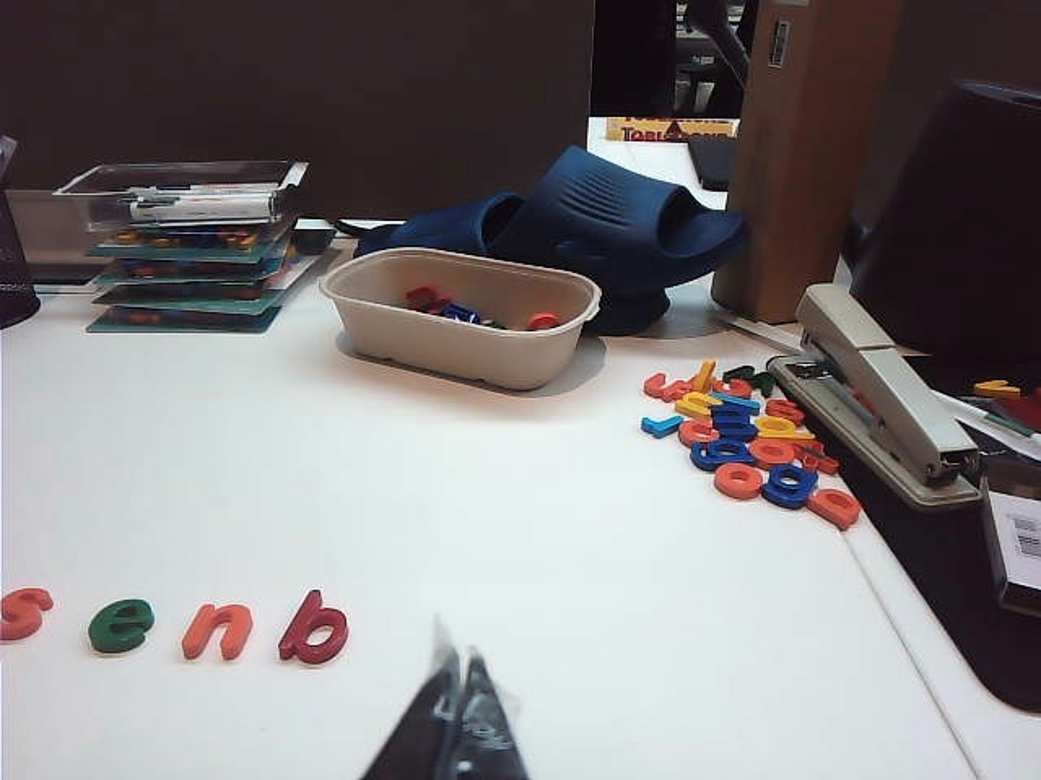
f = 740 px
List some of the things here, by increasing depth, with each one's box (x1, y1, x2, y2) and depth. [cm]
1. orange letter n: [182, 604, 252, 660], 29.8 cm
2. red letter s: [0, 588, 54, 640], 29.8 cm
3. stapler: [768, 284, 981, 512], 42.5 cm
4. cardboard box: [712, 0, 901, 323], 47.8 cm
5. beige plastic container: [319, 249, 600, 390], 54.4 cm
6. black mesh cup: [0, 135, 41, 328], 55.7 cm
7. clear plastic case: [55, 161, 307, 232], 57.1 cm
8. clear plastic case: [86, 219, 294, 263], 57.4 cm
9. yellow Toblerone box: [605, 117, 738, 141], 119.3 cm

